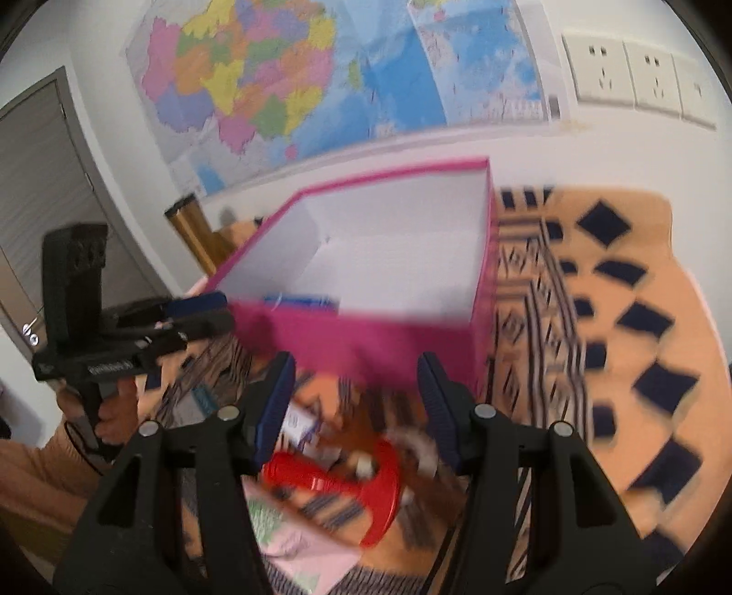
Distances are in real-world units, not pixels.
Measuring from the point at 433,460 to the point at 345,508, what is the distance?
76 mm

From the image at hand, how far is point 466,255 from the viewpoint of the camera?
0.33 m

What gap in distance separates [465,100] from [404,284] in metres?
0.25

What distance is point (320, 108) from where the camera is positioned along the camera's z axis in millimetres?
364

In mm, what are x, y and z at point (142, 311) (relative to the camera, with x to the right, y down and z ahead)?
(-185, 21, 194)

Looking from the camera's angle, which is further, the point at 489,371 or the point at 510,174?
the point at 510,174

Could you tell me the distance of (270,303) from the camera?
14.09 inches

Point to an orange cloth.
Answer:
(641, 320)

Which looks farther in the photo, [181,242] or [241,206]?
[181,242]

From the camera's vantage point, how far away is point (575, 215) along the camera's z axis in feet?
0.86

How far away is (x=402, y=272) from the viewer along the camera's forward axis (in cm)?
34.9

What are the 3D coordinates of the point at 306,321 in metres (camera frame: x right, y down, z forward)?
(-0.035, 0.024, 0.200)

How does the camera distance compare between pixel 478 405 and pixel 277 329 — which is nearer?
pixel 478 405

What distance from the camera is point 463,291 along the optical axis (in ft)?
0.95

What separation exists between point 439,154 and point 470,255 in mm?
143

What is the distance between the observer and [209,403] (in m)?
0.27

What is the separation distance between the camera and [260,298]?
0.37 metres

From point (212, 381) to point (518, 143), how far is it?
0.49 metres
